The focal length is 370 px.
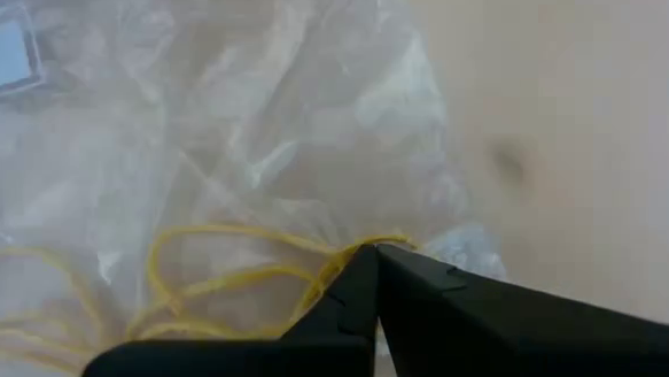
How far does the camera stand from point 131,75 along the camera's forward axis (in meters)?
0.113

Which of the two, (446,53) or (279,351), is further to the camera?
(446,53)

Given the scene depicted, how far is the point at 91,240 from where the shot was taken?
10.9cm

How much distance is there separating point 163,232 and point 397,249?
69mm

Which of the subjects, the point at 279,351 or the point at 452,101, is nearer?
the point at 279,351

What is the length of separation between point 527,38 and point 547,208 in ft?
0.178

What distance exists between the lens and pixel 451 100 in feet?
0.378

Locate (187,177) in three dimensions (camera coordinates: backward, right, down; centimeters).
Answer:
(-11.1, -4.4, -0.3)

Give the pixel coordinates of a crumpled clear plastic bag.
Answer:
(233, 113)

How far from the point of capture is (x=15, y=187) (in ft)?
0.359

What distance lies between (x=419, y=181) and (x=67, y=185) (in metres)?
0.105

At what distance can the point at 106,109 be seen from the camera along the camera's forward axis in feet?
0.369

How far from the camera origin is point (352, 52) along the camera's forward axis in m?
0.115

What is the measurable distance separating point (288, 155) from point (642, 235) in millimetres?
114

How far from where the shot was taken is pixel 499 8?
118mm

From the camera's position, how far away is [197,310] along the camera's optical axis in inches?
4.31

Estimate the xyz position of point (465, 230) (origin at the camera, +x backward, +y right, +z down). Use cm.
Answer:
(-11.3, 4.0, 1.3)

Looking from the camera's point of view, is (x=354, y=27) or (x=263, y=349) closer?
(x=263, y=349)
